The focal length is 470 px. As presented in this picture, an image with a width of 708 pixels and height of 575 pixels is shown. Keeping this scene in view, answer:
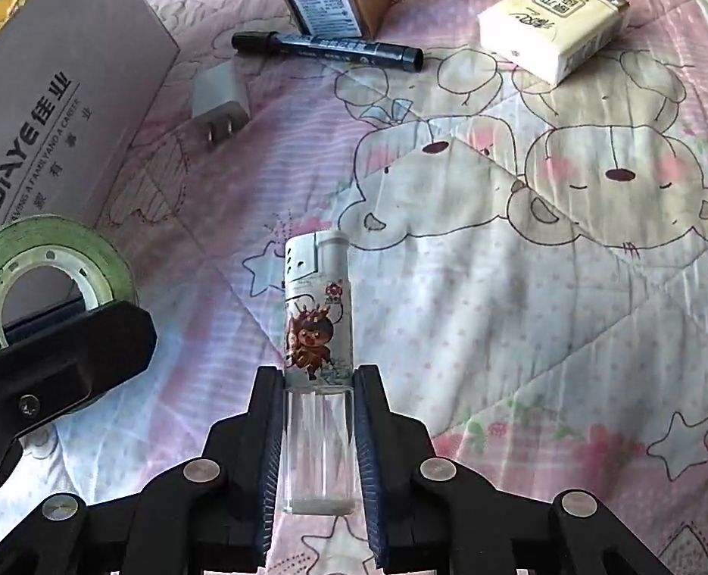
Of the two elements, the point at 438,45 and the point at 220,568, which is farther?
the point at 438,45

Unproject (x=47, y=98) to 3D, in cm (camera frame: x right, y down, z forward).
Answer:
(-16.8, -10.3, 20.2)

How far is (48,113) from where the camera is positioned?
204 mm

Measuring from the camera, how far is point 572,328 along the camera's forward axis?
0.531ft

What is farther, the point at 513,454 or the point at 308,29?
the point at 308,29

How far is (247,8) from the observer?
0.309 meters

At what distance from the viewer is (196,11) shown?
331 mm

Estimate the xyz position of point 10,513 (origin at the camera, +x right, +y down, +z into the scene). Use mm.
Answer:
(-187, 132, 186)

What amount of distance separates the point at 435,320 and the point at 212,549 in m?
0.127

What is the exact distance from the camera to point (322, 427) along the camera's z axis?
0.118m

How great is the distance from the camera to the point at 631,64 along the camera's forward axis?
7.85 inches

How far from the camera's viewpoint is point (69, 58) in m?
0.210

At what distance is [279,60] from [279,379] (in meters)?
0.226

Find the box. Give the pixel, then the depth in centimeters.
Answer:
(14,121), 18.4 centimeters

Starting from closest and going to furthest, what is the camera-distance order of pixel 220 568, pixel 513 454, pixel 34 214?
pixel 220 568, pixel 513 454, pixel 34 214

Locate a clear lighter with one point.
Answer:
[318,341]

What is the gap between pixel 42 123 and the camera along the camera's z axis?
0.202 metres

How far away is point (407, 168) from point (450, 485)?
0.159 meters

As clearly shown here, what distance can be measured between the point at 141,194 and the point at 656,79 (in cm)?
29.9
